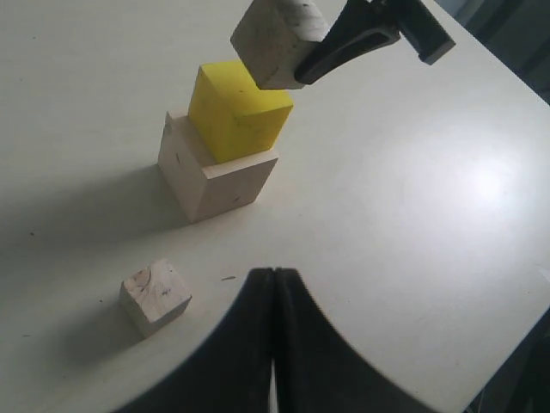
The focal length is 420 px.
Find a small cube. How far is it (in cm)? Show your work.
Pixel: (155, 296)
Endpoints: (128, 313), (180, 279)
Size in the image = √((180 - 128)² + (313 - 279)²) = 62 px
True size ≈ 4.9 cm
Depth = focal length · true size / size in the image = 420 · 4.9 / 62 = 33.2 cm
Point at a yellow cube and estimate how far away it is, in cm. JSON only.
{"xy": [239, 118], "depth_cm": 32.0}
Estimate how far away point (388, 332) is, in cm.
41.7
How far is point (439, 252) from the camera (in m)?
0.501
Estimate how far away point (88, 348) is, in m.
0.324
